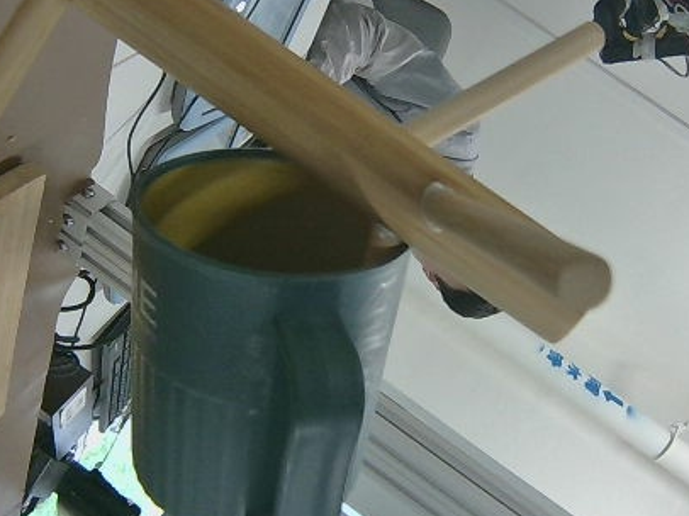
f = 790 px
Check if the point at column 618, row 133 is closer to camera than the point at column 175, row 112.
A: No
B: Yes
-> A
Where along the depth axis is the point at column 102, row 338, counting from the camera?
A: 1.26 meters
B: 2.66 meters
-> A
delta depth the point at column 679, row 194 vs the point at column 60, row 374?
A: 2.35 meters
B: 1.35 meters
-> B
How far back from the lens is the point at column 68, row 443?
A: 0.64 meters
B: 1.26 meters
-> B
